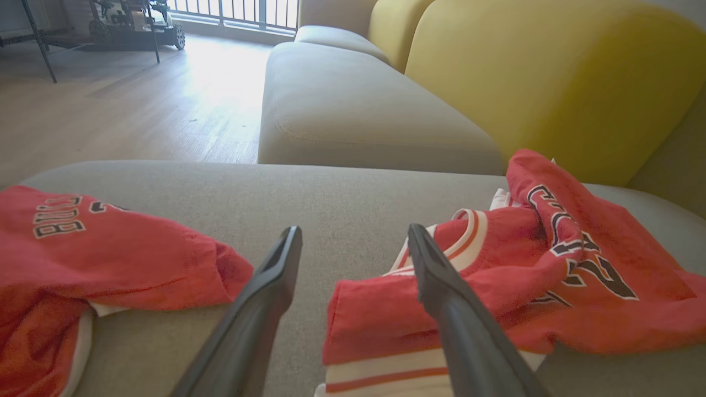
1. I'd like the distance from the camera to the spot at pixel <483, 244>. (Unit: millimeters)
206 mm
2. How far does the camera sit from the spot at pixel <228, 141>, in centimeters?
113.0 cm
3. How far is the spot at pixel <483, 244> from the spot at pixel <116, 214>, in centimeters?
25.8 cm
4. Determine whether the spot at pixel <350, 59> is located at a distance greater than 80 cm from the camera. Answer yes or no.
yes
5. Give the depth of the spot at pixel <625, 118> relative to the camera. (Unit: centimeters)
54.0 cm
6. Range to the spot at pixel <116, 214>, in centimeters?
17.3 cm
